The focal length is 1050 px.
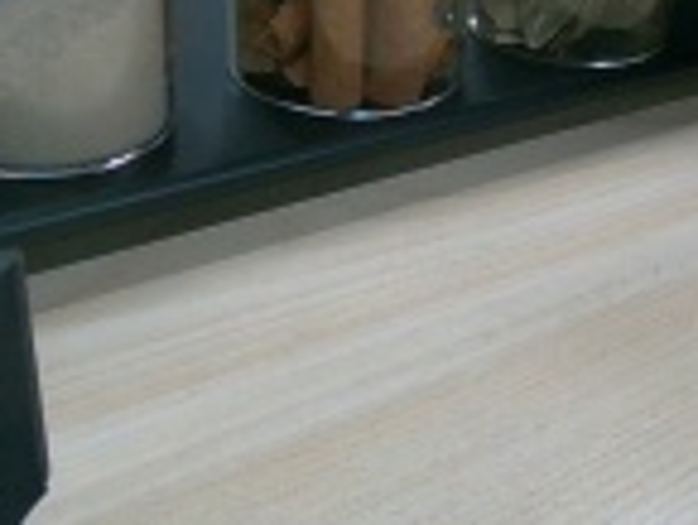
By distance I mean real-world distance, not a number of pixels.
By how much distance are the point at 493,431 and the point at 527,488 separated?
0.053 feet

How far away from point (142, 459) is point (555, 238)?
123 mm

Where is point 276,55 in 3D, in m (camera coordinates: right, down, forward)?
(-0.020, -0.058, 0.295)

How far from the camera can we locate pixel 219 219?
26.4cm

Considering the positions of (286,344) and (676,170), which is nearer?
(286,344)

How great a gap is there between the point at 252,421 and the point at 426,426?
0.111 feet

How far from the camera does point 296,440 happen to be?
0.203 meters

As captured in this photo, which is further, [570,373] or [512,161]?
[512,161]

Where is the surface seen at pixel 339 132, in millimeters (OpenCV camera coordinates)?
(-2, -37, 293)

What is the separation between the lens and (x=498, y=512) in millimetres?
190

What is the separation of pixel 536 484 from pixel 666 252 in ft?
0.306

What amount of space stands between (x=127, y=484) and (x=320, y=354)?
0.166 ft

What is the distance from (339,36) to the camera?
11.23 inches

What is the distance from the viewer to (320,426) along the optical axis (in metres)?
0.206

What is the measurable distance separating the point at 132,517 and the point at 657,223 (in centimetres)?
15.9

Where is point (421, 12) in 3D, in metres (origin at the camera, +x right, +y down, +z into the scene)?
(0.021, -0.069, 0.286)

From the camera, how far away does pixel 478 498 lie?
193mm

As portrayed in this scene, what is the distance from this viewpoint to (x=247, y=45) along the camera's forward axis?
0.301 m

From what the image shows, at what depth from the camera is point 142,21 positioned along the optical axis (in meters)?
0.249

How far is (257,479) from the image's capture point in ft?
0.639

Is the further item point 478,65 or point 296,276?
point 478,65
